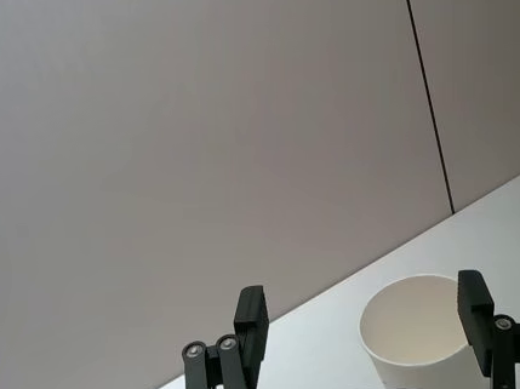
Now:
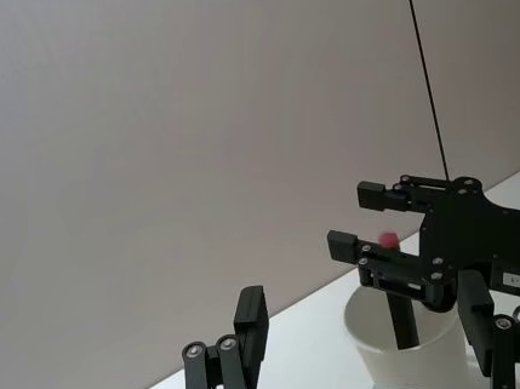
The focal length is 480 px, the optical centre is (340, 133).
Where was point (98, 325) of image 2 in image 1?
[99, 332]
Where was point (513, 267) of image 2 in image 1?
moved
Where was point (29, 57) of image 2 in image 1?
[30, 65]
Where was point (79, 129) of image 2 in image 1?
[80, 136]
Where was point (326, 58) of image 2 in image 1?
[326, 64]
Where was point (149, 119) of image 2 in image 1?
[150, 126]
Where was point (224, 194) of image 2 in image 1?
[225, 200]
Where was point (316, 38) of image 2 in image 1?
[316, 44]
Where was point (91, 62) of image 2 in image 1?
[92, 70]
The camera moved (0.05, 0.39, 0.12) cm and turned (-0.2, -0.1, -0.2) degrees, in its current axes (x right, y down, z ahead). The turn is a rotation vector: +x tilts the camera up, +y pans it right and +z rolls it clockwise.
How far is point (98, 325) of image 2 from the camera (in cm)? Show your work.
Same point in image 1: (99, 332)
Lens distortion: small
Corrected for the turn = (99, 332) rotated by (0.2, 0.1, 0.2) degrees = (100, 329)
Shift in y = 329 - 325 = 4 px, too small to triangulate
Depth: about 43.0 cm
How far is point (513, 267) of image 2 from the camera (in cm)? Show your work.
Same point in image 1: it moved, so can't triangulate
Depth: about 21.6 cm
